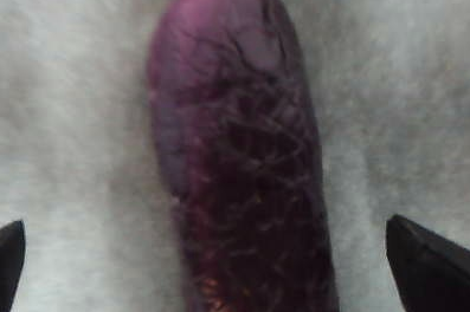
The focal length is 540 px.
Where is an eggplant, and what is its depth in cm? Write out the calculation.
Position in the image: (246, 199)
Opposite edges: (172, 212), (321, 184)
Size in the image = √((321 - 172)² + (212 - 184)²) = 152 px
Physical size ≈ 3.8 cm
Distance = focal length × physical size / size in the image = 540 × 3.8 / 152 = 13.5 cm
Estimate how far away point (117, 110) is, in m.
0.17
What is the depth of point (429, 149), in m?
0.16
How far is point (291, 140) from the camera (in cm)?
12.8
